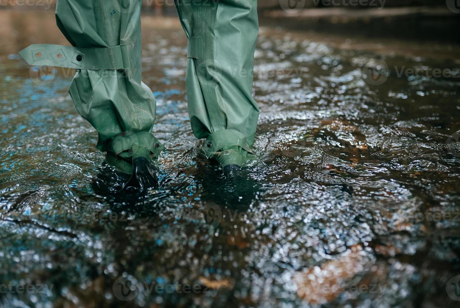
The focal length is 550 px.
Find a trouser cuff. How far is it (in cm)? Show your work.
Pixel: (225, 141)
Endpoints: (203, 145), (247, 140)
Size in pixels = √((247 − 203)² + (145 − 140)²) = 44 px
Actual size ≈ 12.0 cm
Depth = focal length × actual size ÷ size in pixels = 550 × 12.0 ÷ 44 = 150.0 cm
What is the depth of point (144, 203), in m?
1.346
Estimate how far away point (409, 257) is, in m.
1.151
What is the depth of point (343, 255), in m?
1.168
